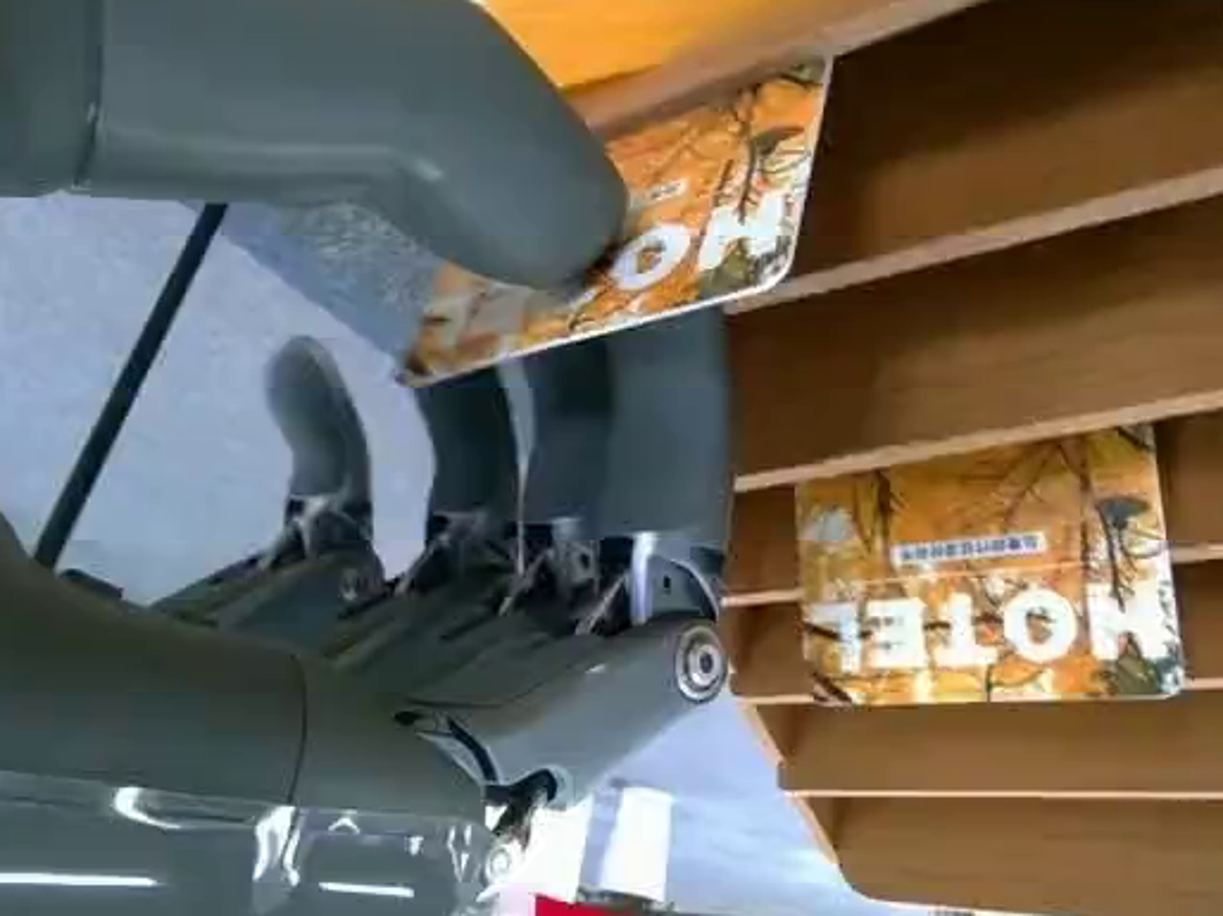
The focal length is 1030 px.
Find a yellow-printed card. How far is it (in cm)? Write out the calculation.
Pixel: (986, 565)
Edges: (803, 607), (1167, 559)
Apparent size = sqrt((1167 - 803)^2 + (607 - 559)^2) = 367 px
Physical size: about 5.1 cm
Distance from the camera = focal length * physical size / apparent size = 1030 * 5.1 / 367 = 14.3 cm
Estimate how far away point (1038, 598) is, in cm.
14.2
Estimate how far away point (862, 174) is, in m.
0.134
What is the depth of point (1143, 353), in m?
0.126
